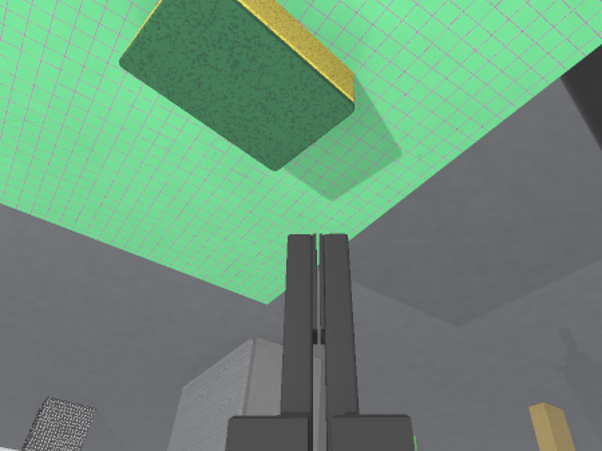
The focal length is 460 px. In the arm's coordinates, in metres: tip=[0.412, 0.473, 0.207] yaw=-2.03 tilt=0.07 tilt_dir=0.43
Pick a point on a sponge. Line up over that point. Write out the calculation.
Sponge: at (240, 62)
Spot straight below the gripper: (330, 20)
Offset right in the picture ≈ -0.045 m
Offset up in the picture ≈ -0.004 m
Picture right, in the arm's axes = (cos(yaw), sin(yaw)) = (cos(-2.03), sin(-2.03)) = (-0.443, -0.896)
Picture up, in the arm's axes = (-sin(yaw), cos(yaw)) = (0.896, -0.443)
Move = offset right × picture right + offset up × picture up = -0.045 × (-0.443, -0.896) + (-0.004) × (0.896, -0.443) = (0.016, 0.042) m
Target = tip + move = (0.412, 0.473) + (0.016, 0.042) = (0.428, 0.515) m
Distance to move = √(0.016² + 0.042²) = 0.045 m
Lined up to begin with (within 0.02 m)? 0.045 ≥ 0.02, so no
